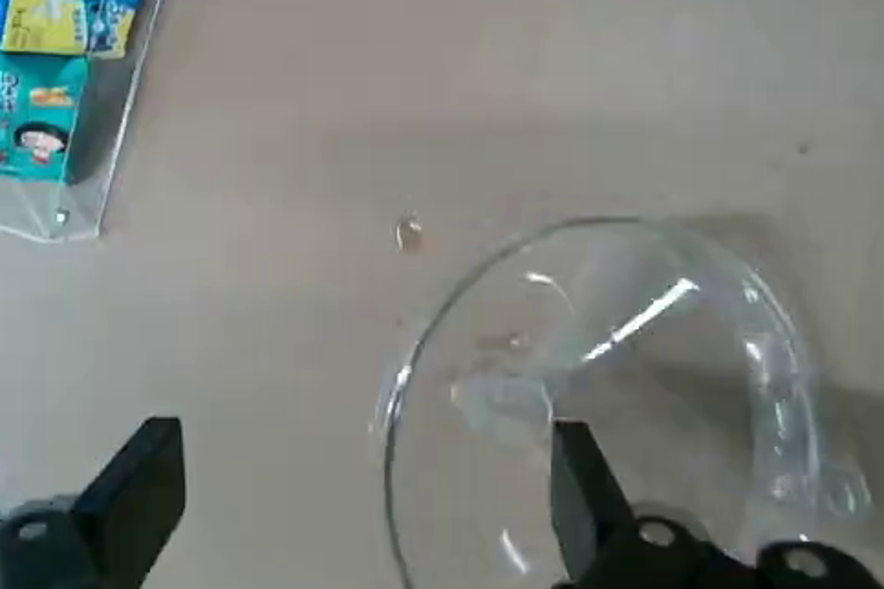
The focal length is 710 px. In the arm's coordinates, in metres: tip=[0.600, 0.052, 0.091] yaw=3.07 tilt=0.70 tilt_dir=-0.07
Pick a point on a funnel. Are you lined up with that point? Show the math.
Funnel: at (606, 416)
Going straight down, the gripper lands at: (577, 337)
Offset right in the picture ≈ 0.011 m
Offset up in the picture ≈ -0.024 m
Picture right, in the arm's axes = (cos(yaw), sin(yaw)) = (cos(3.07), sin(3.07)) = (-0.997, 0.072)
Picture up, in the arm's axes = (-sin(yaw), cos(yaw)) = (-0.072, -0.997)
Move = offset right · picture right + offset up · picture up = 0.011 · (-0.997, 0.072) + (-0.024) · (-0.072, -0.997) = (-0.009, 0.025) m
Target = tip + move = (0.600, 0.052) + (-0.009, 0.025) = (0.591, 0.077) m
Length of the move = √((-0.009)² + 0.025²) = 0.027 m
Lined up (within 0.02 m)? 0.027 ≥ 0.02, so no
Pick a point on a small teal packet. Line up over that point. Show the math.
Small teal packet: at (32, 112)
Going straight down, the gripper lands at: (577, 337)
Offset right in the picture ≈ -0.295 m
Offset up in the picture ≈ 0.074 m
Picture right, in the arm's axes = (cos(yaw), sin(yaw)) = (cos(3.07), sin(3.07)) = (-0.997, 0.072)
Picture up, in the arm's axes = (-sin(yaw), cos(yaw)) = (-0.072, -0.997)
Move = offset right · picture right + offset up · picture up = -0.295 · (-0.997, 0.072) + 0.074 · (-0.072, -0.997) = (0.289, -0.095) m
Target = tip + move = (0.600, 0.052) + (0.289, -0.095) = (0.889, -0.043) m
Length of the move = √(0.289² + (-0.095)²) = 0.304 m
Lined up to begin with (within 0.02 m)? 0.304 ≥ 0.02, so no
